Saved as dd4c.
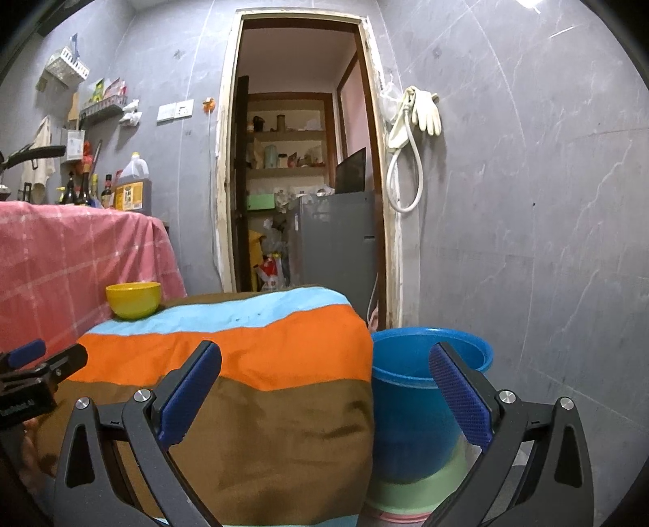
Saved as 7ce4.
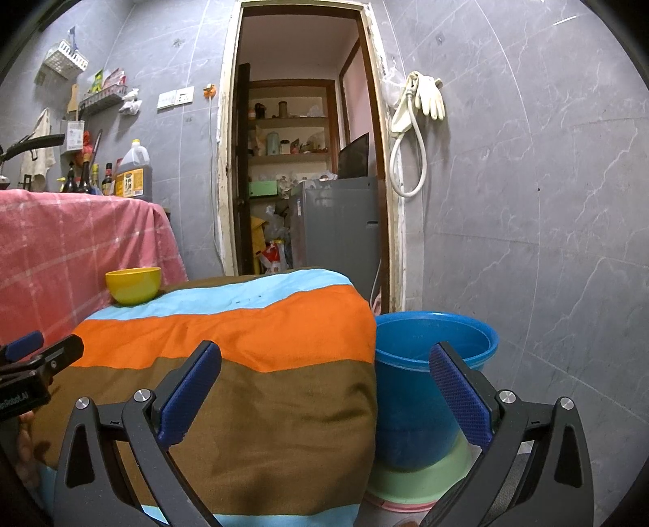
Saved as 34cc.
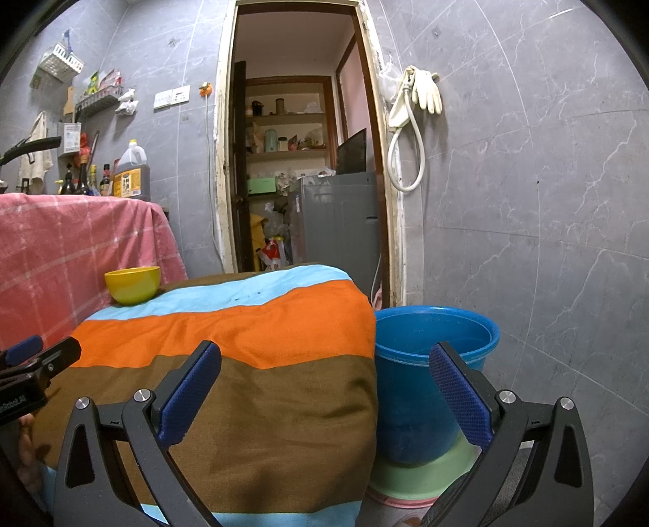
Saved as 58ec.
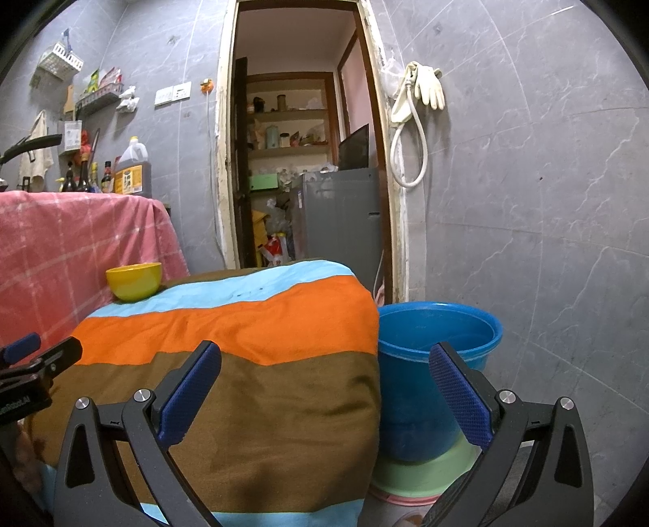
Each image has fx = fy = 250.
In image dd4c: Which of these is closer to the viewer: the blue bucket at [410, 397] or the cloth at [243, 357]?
the cloth

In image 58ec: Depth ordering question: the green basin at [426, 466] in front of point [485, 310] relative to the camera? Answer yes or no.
yes

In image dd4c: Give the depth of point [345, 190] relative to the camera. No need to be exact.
165 cm

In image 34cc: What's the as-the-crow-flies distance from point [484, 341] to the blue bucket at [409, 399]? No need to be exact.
18 cm

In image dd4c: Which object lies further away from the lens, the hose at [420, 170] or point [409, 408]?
the hose at [420, 170]

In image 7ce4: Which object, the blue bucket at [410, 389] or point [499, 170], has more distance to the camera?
point [499, 170]

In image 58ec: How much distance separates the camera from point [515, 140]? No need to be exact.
45 cm

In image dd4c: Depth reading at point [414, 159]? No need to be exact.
94 cm

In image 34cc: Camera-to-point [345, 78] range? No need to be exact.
166 cm

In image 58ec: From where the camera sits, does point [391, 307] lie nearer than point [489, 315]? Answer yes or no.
no

